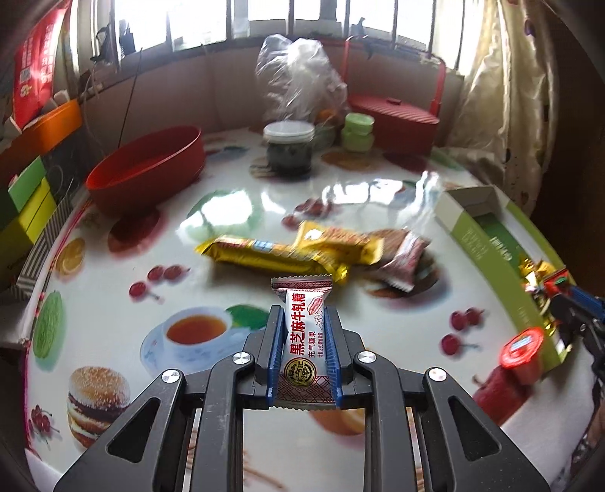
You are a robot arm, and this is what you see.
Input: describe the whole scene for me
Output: it's an indoor table by a barred window, covered with a cloth printed with food pictures like fruit, a burger and a cup of tea. a few wrapped snacks lie in the middle, with containers and a plastic bag towards the back. there's a curtain on the right and some stacked colourful boxes on the left.
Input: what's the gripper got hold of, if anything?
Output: it's holding a small white and maroon wrapped bar with chinese writing on it.
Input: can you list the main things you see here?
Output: there are some wrapped snacks, a red basin, a dark jar with a pale lid, light green containers, a clear plastic bag, a red lidded basket and an open green box on a table.
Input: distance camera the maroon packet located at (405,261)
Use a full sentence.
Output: From the lens, the maroon packet located at (405,261) is about 18.9 cm away.
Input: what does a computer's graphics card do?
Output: it handles the work of drawing images and video for the screen.
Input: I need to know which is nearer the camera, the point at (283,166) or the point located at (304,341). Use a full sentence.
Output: Of the point at (283,166) and the point located at (304,341), the camera is closer to the point located at (304,341).
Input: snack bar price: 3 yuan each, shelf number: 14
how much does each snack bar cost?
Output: 3 yuan
